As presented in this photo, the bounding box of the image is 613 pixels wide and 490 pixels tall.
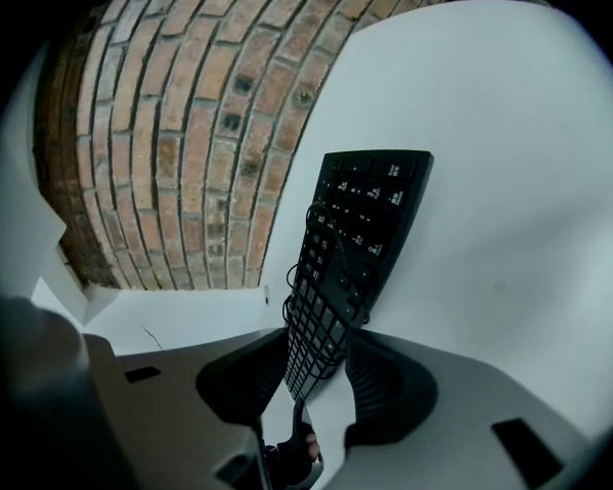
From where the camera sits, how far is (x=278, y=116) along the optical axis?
255 mm

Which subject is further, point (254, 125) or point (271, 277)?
point (271, 277)

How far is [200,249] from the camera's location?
37.0 cm

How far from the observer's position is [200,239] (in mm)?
355

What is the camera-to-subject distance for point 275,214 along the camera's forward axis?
393 mm

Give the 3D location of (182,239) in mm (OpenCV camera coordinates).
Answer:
(-311, -15, 336)

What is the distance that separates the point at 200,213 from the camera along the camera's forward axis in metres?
0.32

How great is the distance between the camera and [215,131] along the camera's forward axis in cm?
23.5

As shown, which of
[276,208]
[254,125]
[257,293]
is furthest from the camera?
[257,293]

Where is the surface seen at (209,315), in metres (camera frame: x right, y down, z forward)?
(-0.312, 0.221, 0.425)

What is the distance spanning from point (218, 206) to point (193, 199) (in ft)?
0.18

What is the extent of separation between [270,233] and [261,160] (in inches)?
7.60

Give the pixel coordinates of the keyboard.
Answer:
(369,216)

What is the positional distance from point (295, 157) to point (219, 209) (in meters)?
0.21

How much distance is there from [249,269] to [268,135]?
375mm

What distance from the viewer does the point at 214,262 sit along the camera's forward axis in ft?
1.35

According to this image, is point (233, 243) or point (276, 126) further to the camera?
point (233, 243)

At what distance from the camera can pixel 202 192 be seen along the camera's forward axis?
0.966 feet
